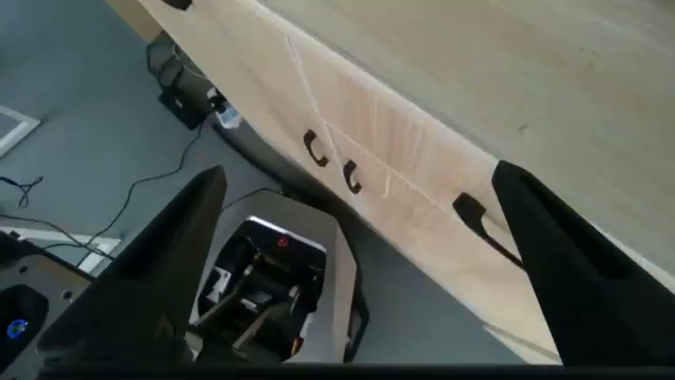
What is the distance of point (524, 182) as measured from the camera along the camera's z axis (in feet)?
0.348

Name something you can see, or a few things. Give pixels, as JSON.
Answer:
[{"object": "drawer handles", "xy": [347, 175]}]
